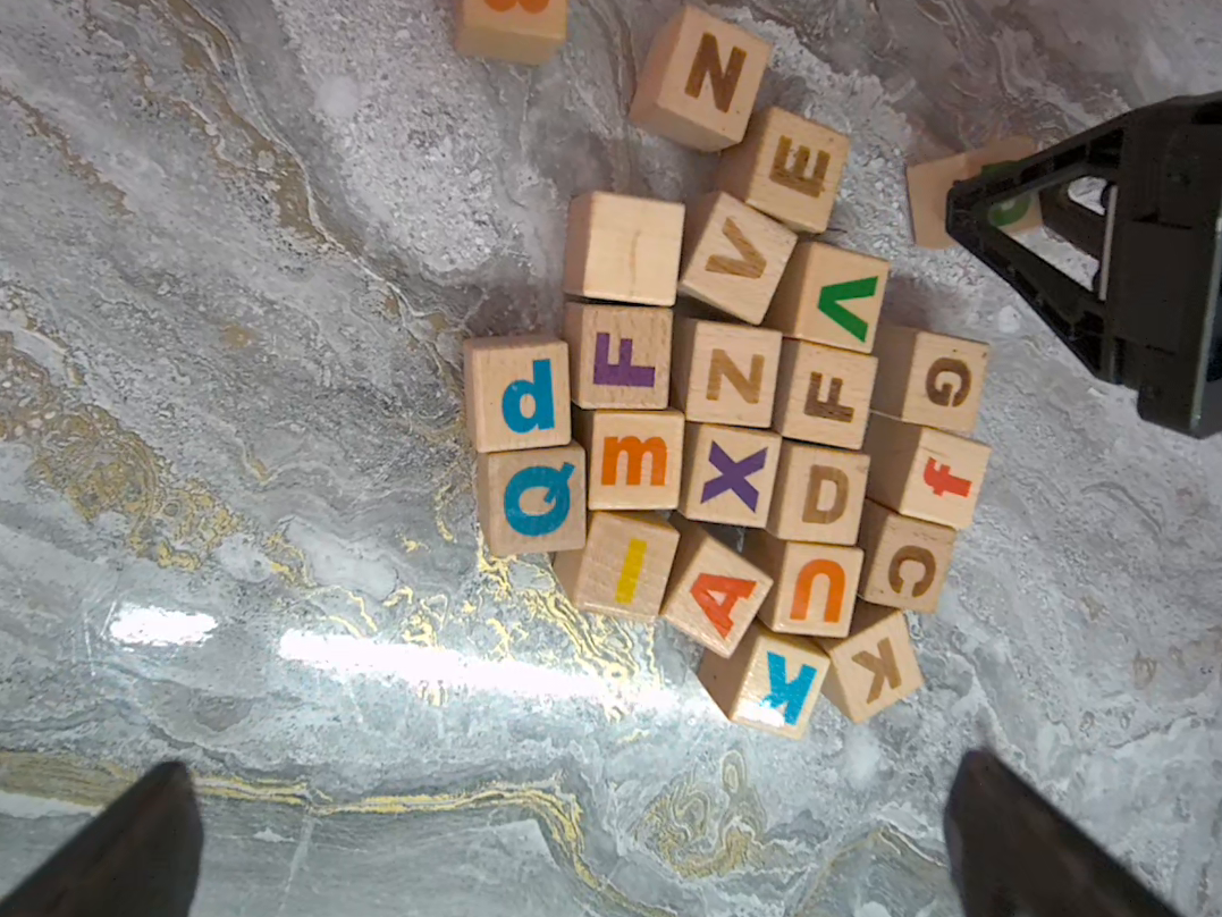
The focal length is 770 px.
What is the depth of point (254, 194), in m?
0.230
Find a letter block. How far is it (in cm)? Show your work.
Position in the image: (702, 70)
Edge pixels: (647, 59), (754, 102)
Apparent span = sqrt((754 - 647)^2 + (102 - 59)^2) = 115 px
True span ≈ 3.5 cm
Depth = focal length * true span / apparent span = 770 * 3.5 / 115 = 23.4 cm
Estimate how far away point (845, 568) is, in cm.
25.8
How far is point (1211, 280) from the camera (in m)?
0.159
